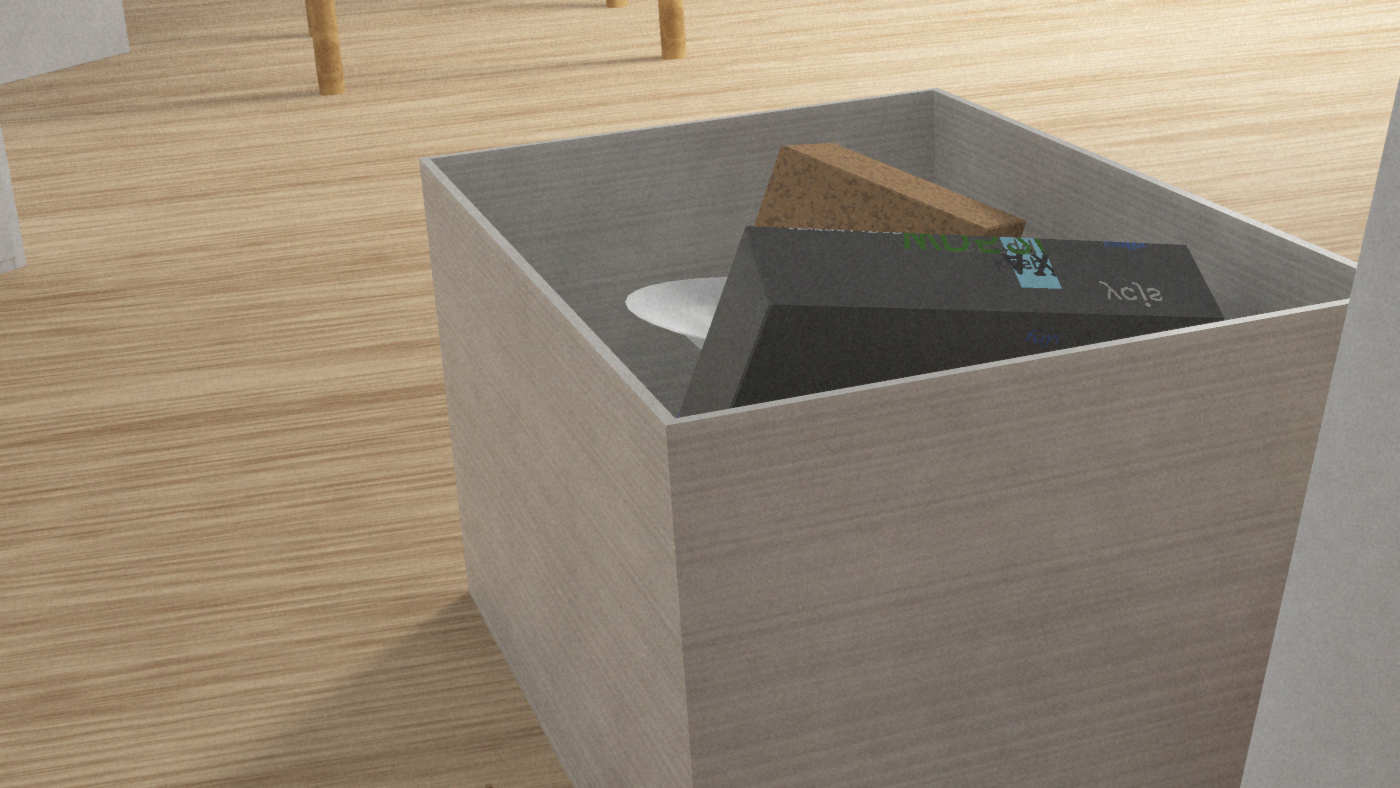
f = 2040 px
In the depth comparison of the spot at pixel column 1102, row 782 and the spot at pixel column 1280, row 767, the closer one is the spot at pixel column 1280, row 767.
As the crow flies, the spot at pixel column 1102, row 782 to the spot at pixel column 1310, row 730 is 32.6 centimetres.
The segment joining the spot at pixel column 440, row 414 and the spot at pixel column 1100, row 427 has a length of 67.2 centimetres.
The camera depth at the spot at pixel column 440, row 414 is 125.2 centimetres.
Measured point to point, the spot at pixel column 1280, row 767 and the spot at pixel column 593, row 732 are 42.4 centimetres apart.
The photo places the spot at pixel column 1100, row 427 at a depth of 64.4 centimetres.
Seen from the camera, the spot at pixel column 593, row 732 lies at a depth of 77.3 centimetres.
